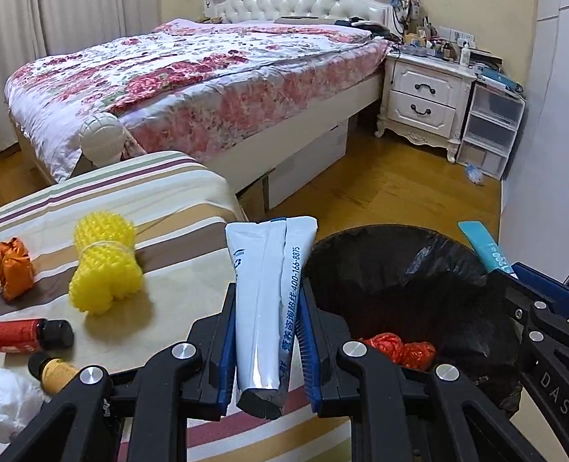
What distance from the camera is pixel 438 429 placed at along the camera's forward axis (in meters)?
0.055

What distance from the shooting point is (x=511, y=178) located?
131.6 cm

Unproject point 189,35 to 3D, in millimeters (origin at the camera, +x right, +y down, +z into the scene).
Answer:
(-617, -1297, 1665)

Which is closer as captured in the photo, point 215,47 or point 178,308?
point 178,308

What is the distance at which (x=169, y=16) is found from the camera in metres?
2.512

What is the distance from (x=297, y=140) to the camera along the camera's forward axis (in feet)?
3.707

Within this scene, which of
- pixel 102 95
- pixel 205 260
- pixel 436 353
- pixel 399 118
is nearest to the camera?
pixel 205 260

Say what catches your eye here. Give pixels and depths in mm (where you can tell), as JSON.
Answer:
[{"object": "bin", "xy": [404, 265], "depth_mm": 354}, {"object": "small red bottle", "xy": [31, 333], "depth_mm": 141}, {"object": "yellow foam net", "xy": [104, 270]}, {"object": "bed", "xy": [214, 80], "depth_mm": 710}, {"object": "small yellow bottle", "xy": [56, 373], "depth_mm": 125}, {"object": "orange wrapper", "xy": [12, 268], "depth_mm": 168}]

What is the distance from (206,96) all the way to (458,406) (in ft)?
2.492

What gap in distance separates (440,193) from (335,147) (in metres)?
0.587

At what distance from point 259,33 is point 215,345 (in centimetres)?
179.3

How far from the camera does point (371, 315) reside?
0.365 m

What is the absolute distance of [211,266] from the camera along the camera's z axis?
0.223 meters

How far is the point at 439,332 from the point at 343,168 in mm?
1274

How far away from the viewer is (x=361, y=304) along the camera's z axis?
1.188 ft

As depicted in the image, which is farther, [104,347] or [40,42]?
[40,42]

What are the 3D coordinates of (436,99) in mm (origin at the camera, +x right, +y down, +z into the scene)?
(861, -722, 1453)

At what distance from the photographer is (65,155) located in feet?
1.603
